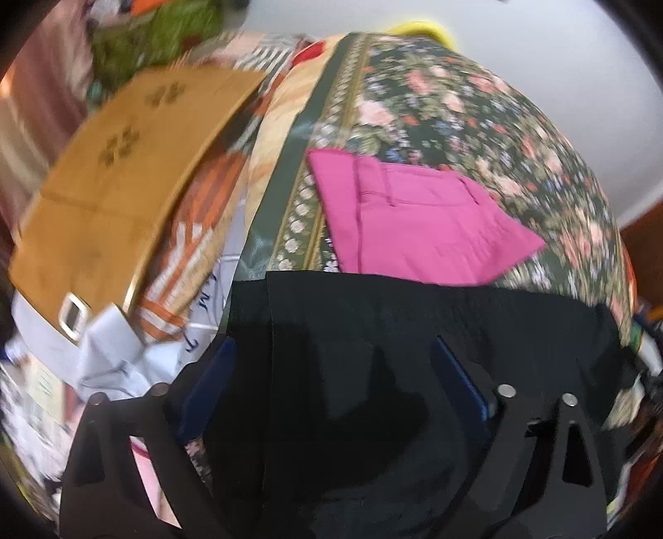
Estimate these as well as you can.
Which is farther away in this picture, pixel [369, 222] or pixel [170, 107]?
Of pixel [369, 222] and pixel [170, 107], the one sitting further away is pixel [170, 107].

Under 40 centimetres from the camera, pixel [248, 225]? Yes or no?
Yes.

Between pixel [533, 355] and pixel [399, 427], which is further from where the shot was taken?
Comparing how far pixel [399, 427] and pixel [533, 355] are from the camera, the farther is pixel [533, 355].

When you look at this picture and think about how far things are from the camera, which would you say is nearer, pixel [421, 200] or pixel [321, 397]?
Checking pixel [421, 200] against pixel [321, 397], the one with less depth is pixel [321, 397].

How much distance lies between pixel [170, 107] and pixel [248, 225], point to point? A rough figure will do.
The straight-line distance between pixel [170, 107] and pixel [248, 225] is 29 centimetres.

